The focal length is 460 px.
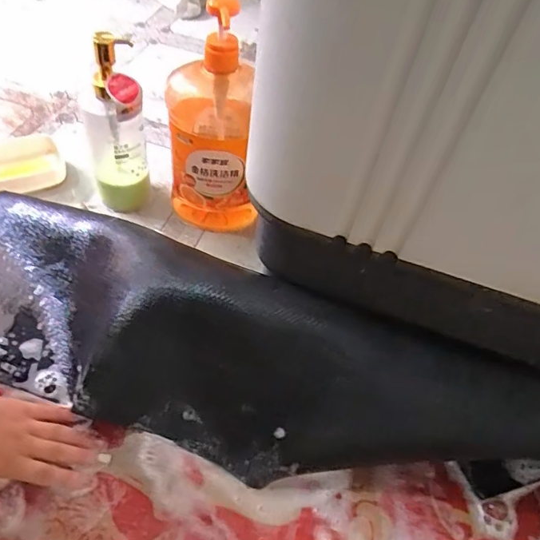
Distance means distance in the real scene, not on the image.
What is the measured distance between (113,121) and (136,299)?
0.736 feet

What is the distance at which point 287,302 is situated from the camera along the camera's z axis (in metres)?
0.437

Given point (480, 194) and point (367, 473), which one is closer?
point (480, 194)

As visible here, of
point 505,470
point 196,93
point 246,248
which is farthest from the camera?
point 246,248

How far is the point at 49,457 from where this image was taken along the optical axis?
1.300 feet

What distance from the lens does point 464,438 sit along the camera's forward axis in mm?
408

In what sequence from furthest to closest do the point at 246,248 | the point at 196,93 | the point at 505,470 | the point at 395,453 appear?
the point at 246,248
the point at 196,93
the point at 505,470
the point at 395,453

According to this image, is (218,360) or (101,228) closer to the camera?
(218,360)

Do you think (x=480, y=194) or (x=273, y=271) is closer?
(x=480, y=194)

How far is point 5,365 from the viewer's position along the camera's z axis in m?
0.457

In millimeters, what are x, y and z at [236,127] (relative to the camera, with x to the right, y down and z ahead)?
(-44, -182, 606)

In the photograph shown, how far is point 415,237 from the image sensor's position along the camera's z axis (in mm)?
407

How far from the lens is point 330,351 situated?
42.4cm

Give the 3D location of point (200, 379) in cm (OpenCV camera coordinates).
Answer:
(-6.8, 10.6, 43.7)

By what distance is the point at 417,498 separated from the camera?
0.431m

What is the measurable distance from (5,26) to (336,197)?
3.516 ft

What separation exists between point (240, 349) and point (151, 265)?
13.1 cm

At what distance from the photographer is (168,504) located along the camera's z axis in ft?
1.302

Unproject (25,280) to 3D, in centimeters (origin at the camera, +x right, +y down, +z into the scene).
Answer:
(-28.9, 1.3, 52.7)

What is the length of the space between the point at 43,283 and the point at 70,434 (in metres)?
0.193

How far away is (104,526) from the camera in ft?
1.240

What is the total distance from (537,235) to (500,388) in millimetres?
131

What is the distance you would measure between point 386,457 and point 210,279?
0.230m
